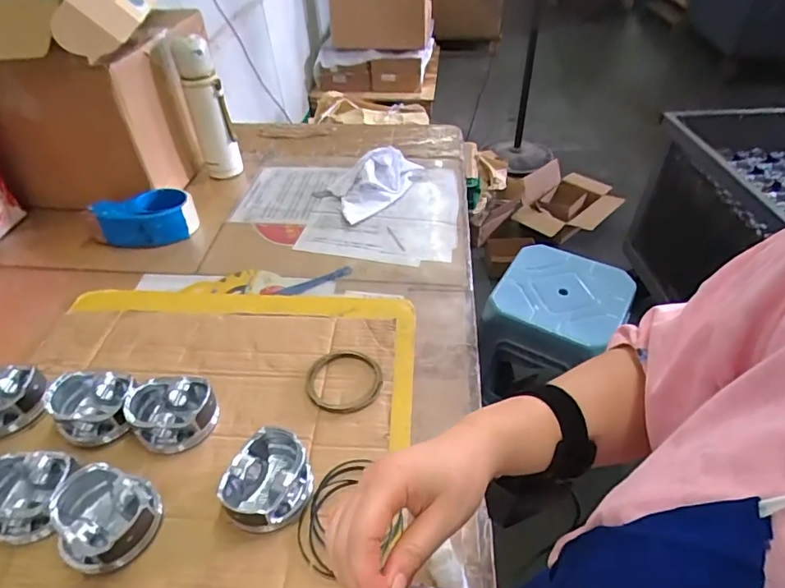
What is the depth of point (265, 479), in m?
0.453
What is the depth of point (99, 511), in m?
0.423
